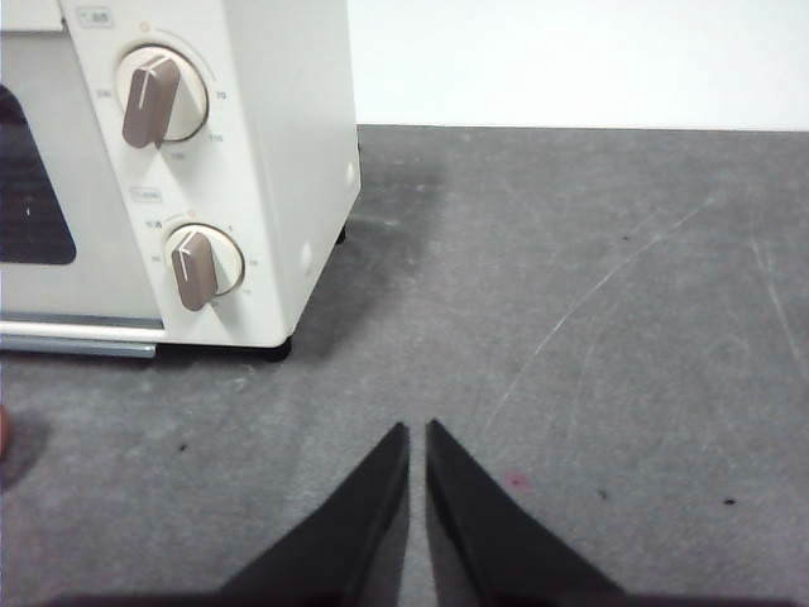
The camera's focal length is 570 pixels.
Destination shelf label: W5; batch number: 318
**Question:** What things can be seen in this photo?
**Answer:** A white toaster oven with two knobs, a dark grey scuffed surface, a white background, dark gripper fingers and a bit of a reddish object at the left edge.

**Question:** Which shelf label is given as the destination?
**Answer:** The destination shelf label is W5.

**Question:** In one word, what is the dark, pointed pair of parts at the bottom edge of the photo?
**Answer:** Gripper

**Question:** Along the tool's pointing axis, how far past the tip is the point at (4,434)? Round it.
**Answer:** ~12 centimetres

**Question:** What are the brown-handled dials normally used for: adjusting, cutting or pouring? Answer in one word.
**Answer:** Adjusting

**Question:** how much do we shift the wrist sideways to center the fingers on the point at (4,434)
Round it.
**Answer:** left 19 centimetres

